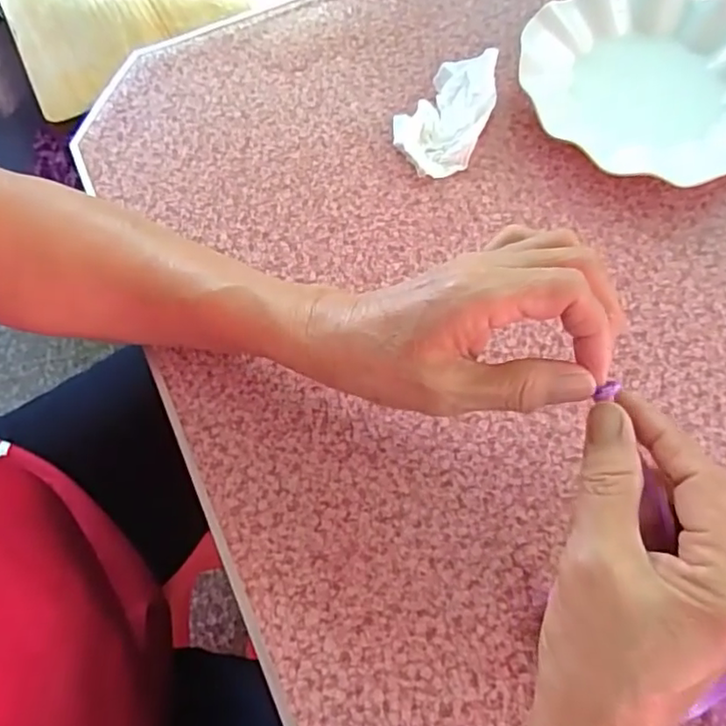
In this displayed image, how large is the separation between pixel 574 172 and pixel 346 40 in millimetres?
209

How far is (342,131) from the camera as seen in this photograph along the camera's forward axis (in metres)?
0.426

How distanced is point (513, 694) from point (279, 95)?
402 mm

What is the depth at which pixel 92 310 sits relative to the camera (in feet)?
1.078

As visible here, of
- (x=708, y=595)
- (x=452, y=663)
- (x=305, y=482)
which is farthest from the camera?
(x=305, y=482)

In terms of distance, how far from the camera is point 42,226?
1.041 feet

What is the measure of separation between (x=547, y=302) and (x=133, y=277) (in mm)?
204

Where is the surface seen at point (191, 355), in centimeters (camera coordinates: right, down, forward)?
(-10.0, -0.8, 37.0)

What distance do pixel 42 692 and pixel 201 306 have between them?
0.589 ft

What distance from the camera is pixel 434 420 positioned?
0.353 meters

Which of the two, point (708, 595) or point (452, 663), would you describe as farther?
point (452, 663)

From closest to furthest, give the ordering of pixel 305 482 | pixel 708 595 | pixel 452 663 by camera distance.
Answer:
pixel 708 595 → pixel 452 663 → pixel 305 482

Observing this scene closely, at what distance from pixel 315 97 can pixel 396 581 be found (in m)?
0.332

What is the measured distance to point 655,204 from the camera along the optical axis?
0.389 m

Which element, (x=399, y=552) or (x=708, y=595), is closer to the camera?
(x=708, y=595)

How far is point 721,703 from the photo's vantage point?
0.298m

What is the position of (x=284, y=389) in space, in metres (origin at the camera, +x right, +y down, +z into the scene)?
(-0.044, 0.012, 0.362)

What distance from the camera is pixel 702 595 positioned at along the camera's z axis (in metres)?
0.217

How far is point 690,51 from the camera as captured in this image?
0.422m

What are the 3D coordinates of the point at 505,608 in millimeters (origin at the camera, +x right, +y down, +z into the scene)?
(72, 118, 318)

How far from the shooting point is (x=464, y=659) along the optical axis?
312mm

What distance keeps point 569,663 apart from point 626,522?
0.053 meters
